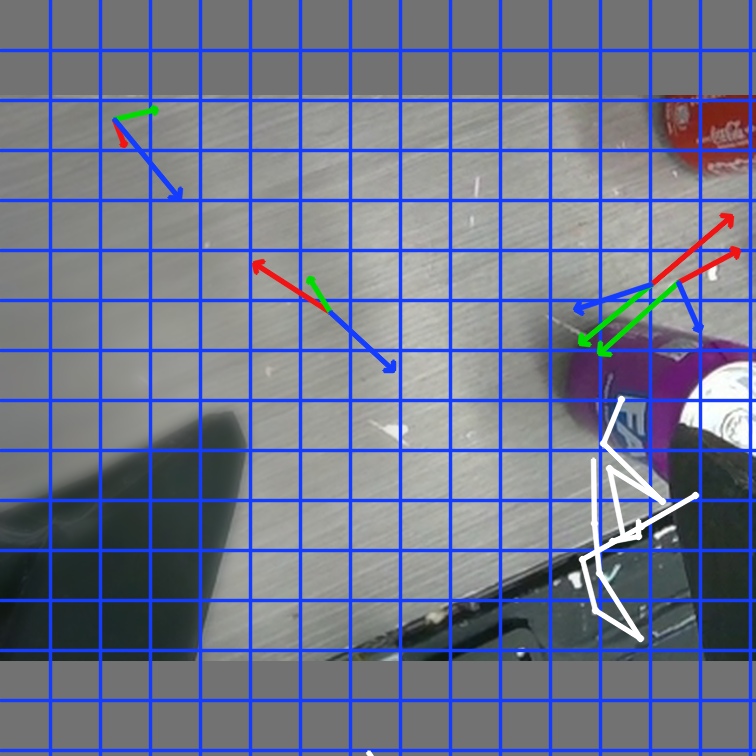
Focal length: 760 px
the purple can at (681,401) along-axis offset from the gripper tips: 86mm
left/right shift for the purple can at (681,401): right: 86mm
